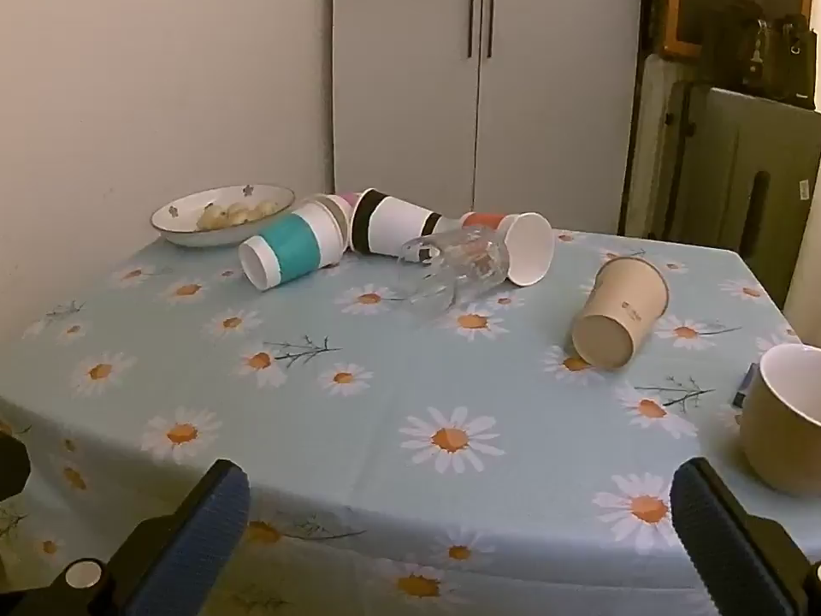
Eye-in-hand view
### Towing the teal-banded paper cup at (x=303, y=242) and the brown mug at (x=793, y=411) away from the lens together, is the teal-banded paper cup at (x=303, y=242) the trailing one?
A) no
B) yes
A

### If a caption for this image read 'the brown mug is on the left, the teal-banded paper cup at (x=303, y=242) is on the right', would the caption contain an error?
A) yes
B) no
A

### Which fits the blank to make this false, closer to or farther from: 'the teal-banded paper cup at (x=303, y=242) is ___ the camera than the brown mug'?
A) closer to
B) farther from
A

### If one person said the beige paper cup at (x=631, y=296) is left of the brown mug and another said the brown mug is left of the beige paper cup at (x=631, y=296), which claim would be right, the second claim or the first claim?
A) the first claim
B) the second claim
A

### If the teal-banded paper cup at (x=303, y=242) and the beige paper cup at (x=631, y=296) were both pushed rightward across the camera's view, which of the teal-banded paper cup at (x=303, y=242) or the beige paper cup at (x=631, y=296) would be in the lead?
A) the teal-banded paper cup
B) the beige paper cup
B

